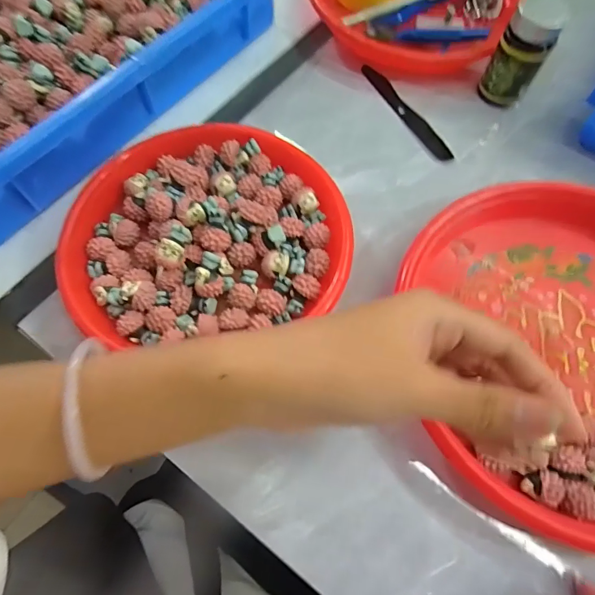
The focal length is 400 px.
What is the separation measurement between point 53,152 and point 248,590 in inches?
14.39

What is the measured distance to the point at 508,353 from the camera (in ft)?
0.54

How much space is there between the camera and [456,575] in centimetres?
22.4

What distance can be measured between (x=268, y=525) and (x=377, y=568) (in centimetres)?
6.5

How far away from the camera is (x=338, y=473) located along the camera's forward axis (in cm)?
24.1

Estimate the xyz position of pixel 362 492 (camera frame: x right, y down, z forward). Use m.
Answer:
(0.039, 0.118, 0.240)

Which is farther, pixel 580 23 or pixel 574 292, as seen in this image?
pixel 580 23

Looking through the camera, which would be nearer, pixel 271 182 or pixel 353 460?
pixel 353 460

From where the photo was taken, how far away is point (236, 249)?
0.917ft

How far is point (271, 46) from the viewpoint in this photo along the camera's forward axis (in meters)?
0.39

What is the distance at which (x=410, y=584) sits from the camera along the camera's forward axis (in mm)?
222

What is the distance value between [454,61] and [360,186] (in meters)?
0.17

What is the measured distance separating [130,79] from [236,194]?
11.4 centimetres

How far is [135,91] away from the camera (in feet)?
1.01

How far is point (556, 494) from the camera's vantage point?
0.22 meters

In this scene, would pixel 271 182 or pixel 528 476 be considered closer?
pixel 528 476

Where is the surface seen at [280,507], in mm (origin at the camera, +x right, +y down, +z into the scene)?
(-10, 123, 234)

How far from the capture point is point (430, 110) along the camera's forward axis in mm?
363

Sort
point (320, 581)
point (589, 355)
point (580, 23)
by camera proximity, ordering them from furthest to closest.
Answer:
1. point (580, 23)
2. point (589, 355)
3. point (320, 581)

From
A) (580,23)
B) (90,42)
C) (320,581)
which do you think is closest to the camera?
(320,581)

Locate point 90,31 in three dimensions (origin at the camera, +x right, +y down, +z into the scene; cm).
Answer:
(-16.9, -21.7, 32.4)

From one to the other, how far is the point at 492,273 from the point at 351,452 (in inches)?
6.62

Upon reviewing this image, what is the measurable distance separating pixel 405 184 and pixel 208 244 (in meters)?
0.17
